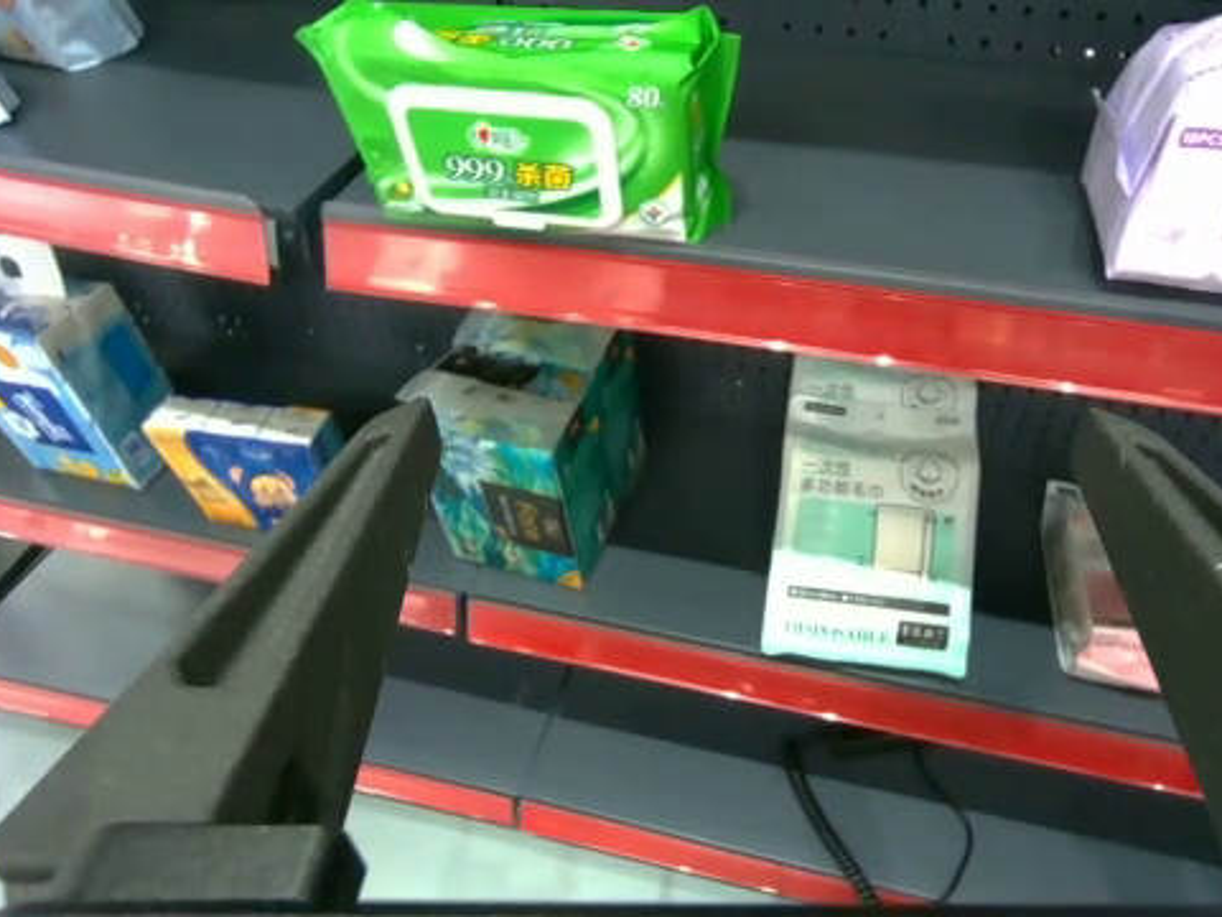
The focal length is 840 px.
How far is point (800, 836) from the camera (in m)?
0.942
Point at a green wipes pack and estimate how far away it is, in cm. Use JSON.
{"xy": [523, 115], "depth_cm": 39.1}
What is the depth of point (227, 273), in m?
0.476
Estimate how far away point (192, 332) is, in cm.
88.8
